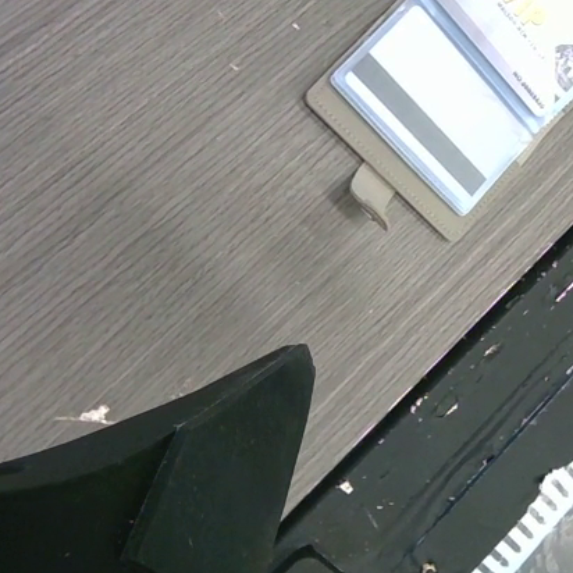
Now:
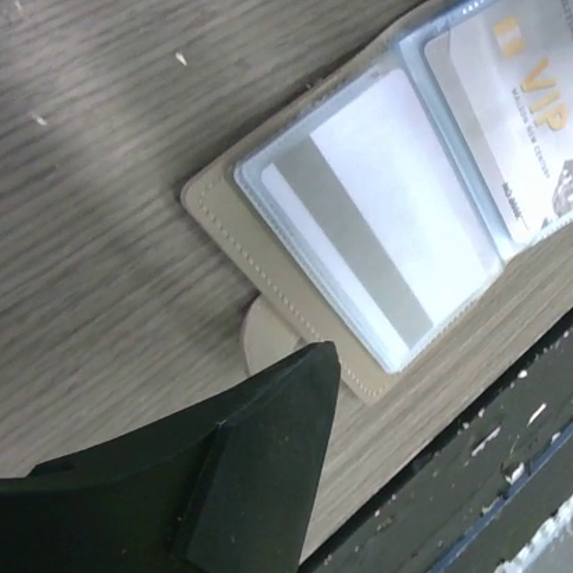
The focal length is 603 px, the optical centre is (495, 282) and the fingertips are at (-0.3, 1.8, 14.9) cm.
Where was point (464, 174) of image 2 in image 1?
[482, 70]
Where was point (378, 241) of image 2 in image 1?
[431, 119]
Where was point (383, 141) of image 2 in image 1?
[419, 52]
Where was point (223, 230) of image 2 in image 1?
[334, 119]
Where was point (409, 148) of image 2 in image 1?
[438, 55]
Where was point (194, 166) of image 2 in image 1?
[311, 83]
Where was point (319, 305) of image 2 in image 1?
[403, 167]
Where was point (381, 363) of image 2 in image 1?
[454, 209]
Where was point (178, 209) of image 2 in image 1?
[307, 110]
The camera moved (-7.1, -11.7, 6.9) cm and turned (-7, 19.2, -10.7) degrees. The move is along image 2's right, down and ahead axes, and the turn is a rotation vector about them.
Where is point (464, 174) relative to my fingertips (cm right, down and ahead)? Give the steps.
Same point in image 1: (482, 70)
Lens distortion: small
With the camera's turn undone = (482, 70) rotated by (7, -19.2, 10.7) degrees = (318, -51)
Shift in y = -51 − 174 = -225 px
Pixels from centre = -51 − 282 = -333 px
Depth = (focal length × move down − pixels from centre × move ahead) ÷ shift = (603 × (-11.7) − (-333) × 6.9) ÷ (-225) = (-7055.1 − (-2297.7)) ÷ (-225) = -4757.4 ÷ (-225) = 21.1 cm
Right of the camera = (x − centre x) × depth ÷ focal length = (464 − 495) × 21.1 ÷ 603 = -1.1 cm
Down from the camera = (y − centre y) × depth ÷ focal length = (174 − 282) × 21.1 ÷ 603 = -3.8 cm
From the fingertips = (right, down, depth) − fingertips = (-1.1, -3.8, 21.1) − (-0.3, 1.8, 14.9) = (-0.8, -5.6, 6.2) cm
Would the fingertips close on that exact spot? no
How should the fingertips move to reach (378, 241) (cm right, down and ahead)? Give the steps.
Same point in image 1: (431, 119)
Lens distortion: small
With the camera's turn undone = (431, 119) rotated by (7, -19.2, 10.7) degrees = (249, -14)
Shift in y = -14 − 241 = -255 px
Pixels from centre = -14 − 282 = -296 px
Depth = (focal length × move down − pixels from centre × move ahead) ÷ shift = (603 × (-11.7) − (-296) × 6.9) ÷ (-255) = (-7055.1 − (-2042.4)) ÷ (-255) = -5012.7 ÷ (-255) = 19.7 cm
Right of the camera = (x − centre x) × depth ÷ focal length = (378 − 495) × 19.7 ÷ 603 = -3.8 cm
Down from the camera = (y − centre y) × depth ÷ focal length = (241 − 282) × 19.7 ÷ 603 = -1.3 cm
From the fingertips = (right, down, depth) − fingertips = (-3.8, -1.3, 19.7) − (-0.3, 1.8, 14.9) = (-3.5, -3.1, 4.8) cm
Would the fingertips close on that exact spot? no
